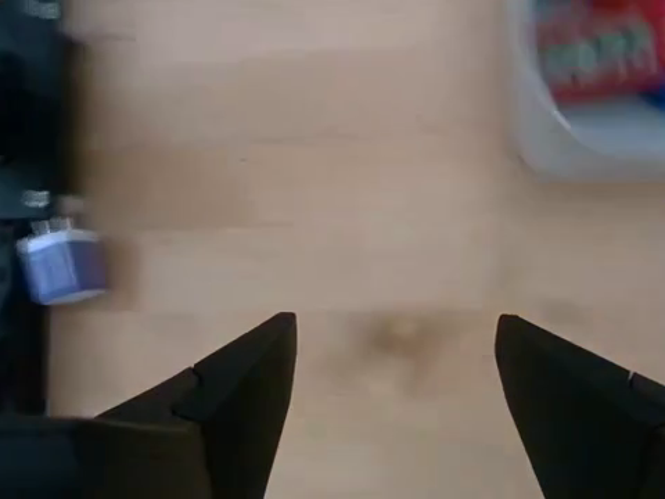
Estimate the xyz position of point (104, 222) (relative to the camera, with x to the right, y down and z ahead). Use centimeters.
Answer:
(-13.3, -1.6, 26.9)

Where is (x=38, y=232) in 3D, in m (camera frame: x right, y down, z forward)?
(-0.161, -0.009, 0.251)

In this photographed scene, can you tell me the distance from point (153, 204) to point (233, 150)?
0.057 metres

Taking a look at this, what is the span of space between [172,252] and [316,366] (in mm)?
104

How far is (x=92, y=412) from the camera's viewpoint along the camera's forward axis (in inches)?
10.37

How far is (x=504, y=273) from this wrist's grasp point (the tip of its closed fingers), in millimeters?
135

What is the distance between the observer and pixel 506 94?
22.9 centimetres

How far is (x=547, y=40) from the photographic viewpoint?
21.0 cm

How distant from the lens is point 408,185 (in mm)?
235

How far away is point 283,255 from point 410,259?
69mm

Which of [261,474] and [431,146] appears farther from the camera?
[431,146]

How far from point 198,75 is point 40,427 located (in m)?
0.259

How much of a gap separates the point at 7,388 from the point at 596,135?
12.97 inches

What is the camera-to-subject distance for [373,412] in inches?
9.14

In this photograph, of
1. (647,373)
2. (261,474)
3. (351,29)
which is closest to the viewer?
(261,474)

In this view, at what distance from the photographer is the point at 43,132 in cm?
25.4

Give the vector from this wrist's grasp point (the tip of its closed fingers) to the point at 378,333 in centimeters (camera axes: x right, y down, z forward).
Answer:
(0.9, 2.4, 12.5)

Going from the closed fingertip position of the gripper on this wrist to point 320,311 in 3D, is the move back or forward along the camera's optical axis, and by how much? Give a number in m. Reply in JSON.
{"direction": "forward", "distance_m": 0.132}

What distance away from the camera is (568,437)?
7.4 cm

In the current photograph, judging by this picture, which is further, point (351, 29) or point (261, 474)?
point (351, 29)

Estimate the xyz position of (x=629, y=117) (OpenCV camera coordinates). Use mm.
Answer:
(141, -63, 205)

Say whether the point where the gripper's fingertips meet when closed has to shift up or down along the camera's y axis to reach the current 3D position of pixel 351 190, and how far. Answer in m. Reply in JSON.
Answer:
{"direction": "up", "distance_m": 0.052}

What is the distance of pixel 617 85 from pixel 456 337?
0.139 metres

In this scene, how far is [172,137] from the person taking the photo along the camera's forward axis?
263 mm

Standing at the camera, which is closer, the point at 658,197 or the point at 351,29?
the point at 658,197

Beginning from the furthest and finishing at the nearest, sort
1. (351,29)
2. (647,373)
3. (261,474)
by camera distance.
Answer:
1. (351,29)
2. (647,373)
3. (261,474)

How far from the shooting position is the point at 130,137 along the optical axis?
269 mm
